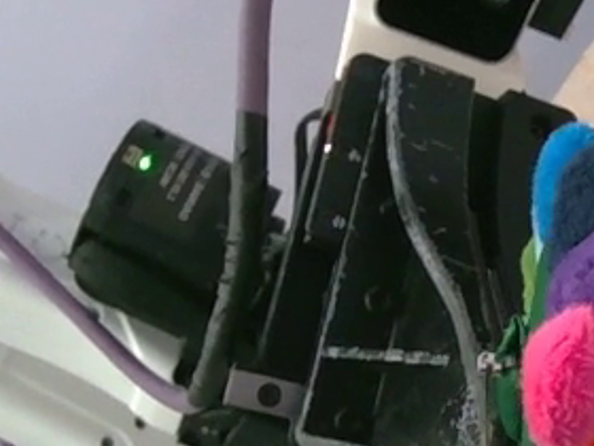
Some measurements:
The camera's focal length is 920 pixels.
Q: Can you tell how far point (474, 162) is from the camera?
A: roughly 0.227 m
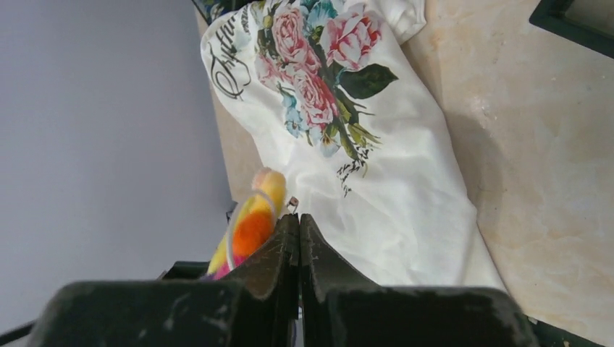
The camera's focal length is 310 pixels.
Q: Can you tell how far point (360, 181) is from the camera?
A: roughly 0.306 m
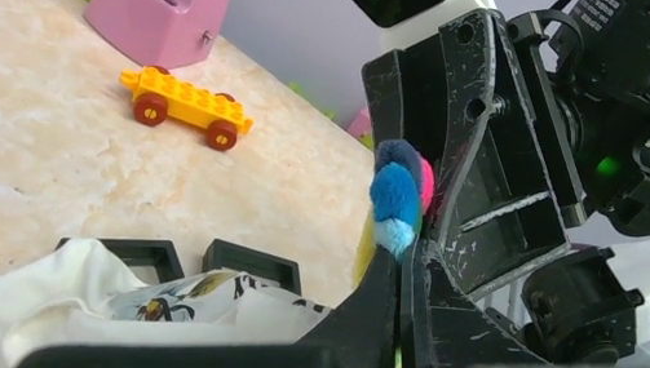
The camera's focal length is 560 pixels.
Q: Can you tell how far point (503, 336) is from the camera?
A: roughly 0.087 m
